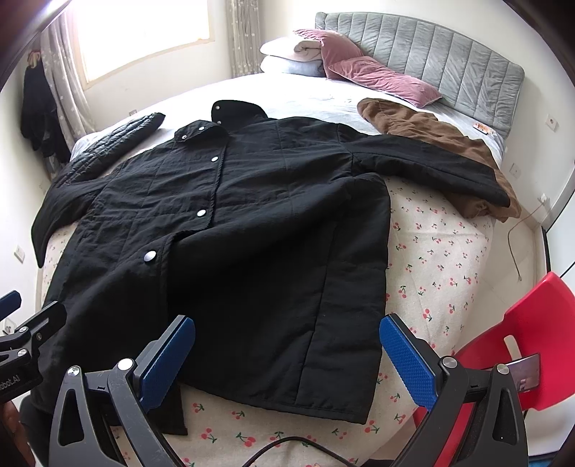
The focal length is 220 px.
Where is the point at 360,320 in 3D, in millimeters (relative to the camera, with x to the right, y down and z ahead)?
(72, 69, 208)

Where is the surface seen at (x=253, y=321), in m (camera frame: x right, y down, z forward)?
(-0.035, 0.070, 0.215)

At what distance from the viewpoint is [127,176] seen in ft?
1.259

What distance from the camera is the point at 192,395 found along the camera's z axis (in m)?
0.173

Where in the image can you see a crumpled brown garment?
[424,133]

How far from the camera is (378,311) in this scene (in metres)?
0.217

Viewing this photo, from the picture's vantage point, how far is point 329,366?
0.177 metres

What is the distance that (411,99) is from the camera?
86.4 cm

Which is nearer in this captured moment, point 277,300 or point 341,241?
point 277,300

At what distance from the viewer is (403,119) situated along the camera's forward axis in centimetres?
55.3

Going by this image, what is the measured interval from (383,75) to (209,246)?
58.68 inches

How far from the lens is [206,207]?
33.4cm

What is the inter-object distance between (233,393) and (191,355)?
58 millimetres

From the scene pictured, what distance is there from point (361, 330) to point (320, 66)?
1669 mm

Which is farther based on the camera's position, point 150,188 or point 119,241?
point 150,188

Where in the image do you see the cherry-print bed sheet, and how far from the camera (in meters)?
(442, 259), 0.280 meters

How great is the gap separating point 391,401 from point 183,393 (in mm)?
210

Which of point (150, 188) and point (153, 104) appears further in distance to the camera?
point (153, 104)

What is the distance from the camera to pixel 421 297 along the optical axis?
0.244 m
